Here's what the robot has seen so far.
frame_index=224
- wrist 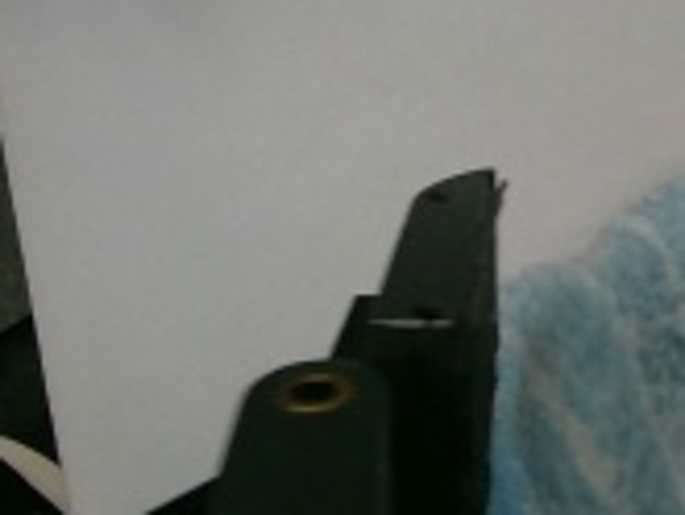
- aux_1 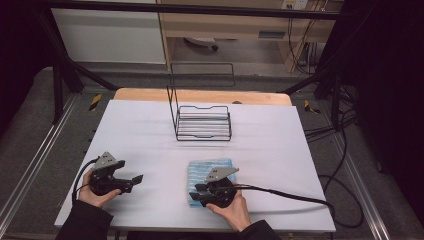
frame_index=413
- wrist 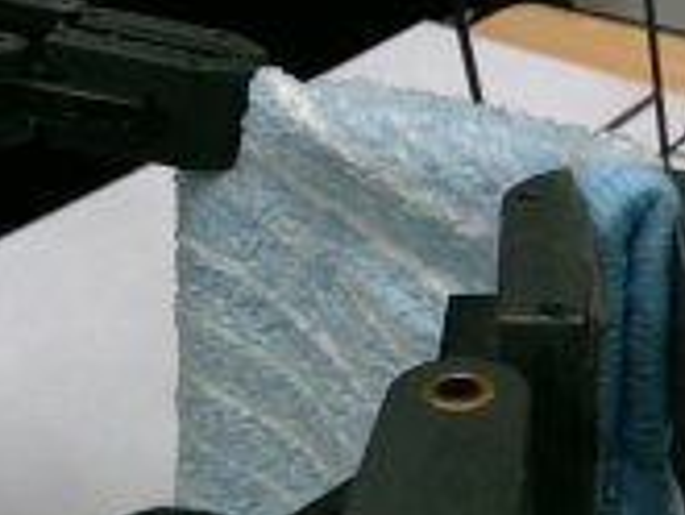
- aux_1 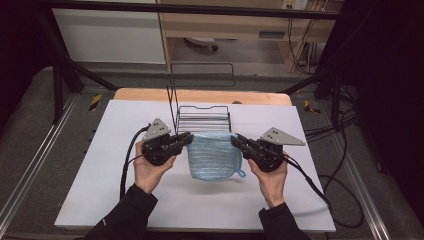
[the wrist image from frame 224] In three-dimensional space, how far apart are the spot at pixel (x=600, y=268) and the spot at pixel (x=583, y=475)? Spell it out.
thirty-nine millimetres
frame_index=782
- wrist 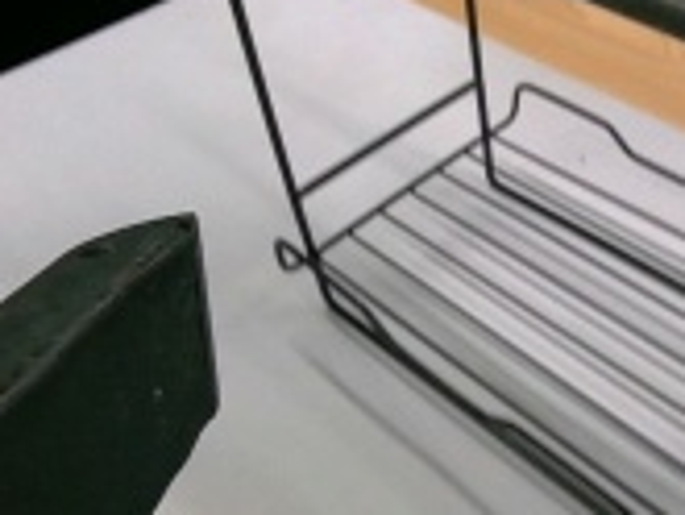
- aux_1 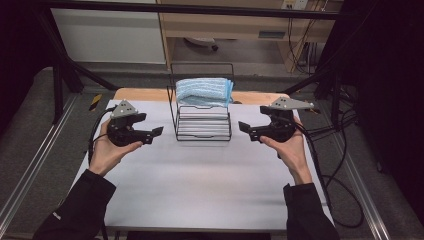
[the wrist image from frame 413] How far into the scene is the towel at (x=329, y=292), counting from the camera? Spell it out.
one hundred seventy-three millimetres
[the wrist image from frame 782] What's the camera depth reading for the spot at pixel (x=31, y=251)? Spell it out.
four hundred eighty-five millimetres
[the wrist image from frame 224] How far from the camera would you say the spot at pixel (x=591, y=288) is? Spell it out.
one hundred twenty-three millimetres
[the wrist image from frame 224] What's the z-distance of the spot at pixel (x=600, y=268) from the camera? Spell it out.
one hundred twenty-seven millimetres
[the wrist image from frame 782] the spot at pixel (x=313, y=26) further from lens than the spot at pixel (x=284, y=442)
yes
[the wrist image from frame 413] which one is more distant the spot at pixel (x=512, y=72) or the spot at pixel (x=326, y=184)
the spot at pixel (x=512, y=72)
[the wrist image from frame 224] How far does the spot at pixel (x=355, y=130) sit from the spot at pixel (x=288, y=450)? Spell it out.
one hundred twenty-four millimetres
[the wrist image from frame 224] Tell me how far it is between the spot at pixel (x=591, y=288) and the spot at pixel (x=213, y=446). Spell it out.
seventy millimetres
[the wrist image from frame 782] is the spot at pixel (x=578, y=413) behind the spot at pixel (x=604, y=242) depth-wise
no
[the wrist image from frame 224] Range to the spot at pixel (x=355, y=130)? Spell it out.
one hundred eighty-three millimetres
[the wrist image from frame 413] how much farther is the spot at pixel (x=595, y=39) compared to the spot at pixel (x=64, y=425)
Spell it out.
two hundred thirteen millimetres
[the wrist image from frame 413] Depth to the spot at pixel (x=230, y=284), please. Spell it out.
one hundred ninety-three millimetres
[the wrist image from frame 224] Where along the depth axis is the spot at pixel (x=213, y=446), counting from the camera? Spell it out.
one hundred fifty-nine millimetres
